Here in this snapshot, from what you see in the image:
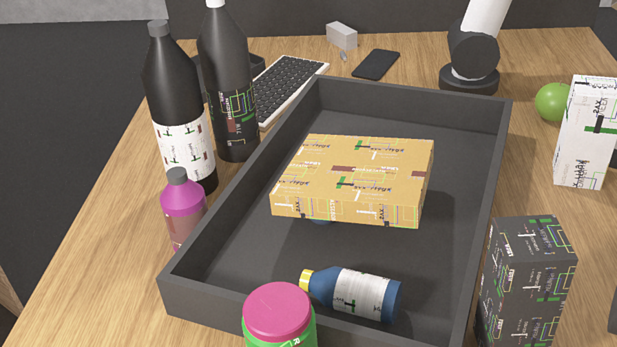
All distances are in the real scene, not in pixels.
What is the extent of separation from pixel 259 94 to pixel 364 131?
26.5 cm

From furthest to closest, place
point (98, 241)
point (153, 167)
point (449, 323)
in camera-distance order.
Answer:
1. point (153, 167)
2. point (98, 241)
3. point (449, 323)

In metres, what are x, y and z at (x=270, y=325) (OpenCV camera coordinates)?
(-0.040, 0.161, 0.611)

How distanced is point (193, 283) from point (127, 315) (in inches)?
5.26

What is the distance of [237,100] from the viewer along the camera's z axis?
40.08 inches

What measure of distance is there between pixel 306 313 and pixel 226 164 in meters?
0.528

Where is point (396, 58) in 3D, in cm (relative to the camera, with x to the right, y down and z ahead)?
(21.2, -27.7, 138.8)

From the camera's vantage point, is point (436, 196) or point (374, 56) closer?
point (436, 196)

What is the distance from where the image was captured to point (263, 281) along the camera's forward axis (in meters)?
0.850

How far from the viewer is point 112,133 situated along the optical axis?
8.940 feet

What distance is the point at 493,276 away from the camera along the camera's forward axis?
0.655 meters

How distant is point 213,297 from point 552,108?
0.748 meters

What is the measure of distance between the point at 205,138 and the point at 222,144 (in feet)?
0.358

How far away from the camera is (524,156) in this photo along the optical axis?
1058 mm

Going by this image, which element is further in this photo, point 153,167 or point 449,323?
point 153,167

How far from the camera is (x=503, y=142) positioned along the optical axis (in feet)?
3.182

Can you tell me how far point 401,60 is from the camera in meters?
1.391

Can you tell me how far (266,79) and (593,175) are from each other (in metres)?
0.712

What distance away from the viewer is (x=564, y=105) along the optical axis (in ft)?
3.593

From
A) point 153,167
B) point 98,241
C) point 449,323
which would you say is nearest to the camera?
point 449,323

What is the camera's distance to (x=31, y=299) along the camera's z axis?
2.805 feet

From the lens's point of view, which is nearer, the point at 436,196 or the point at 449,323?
the point at 449,323

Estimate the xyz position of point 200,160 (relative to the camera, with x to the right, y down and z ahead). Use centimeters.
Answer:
(-18.4, -2.2, 97.7)
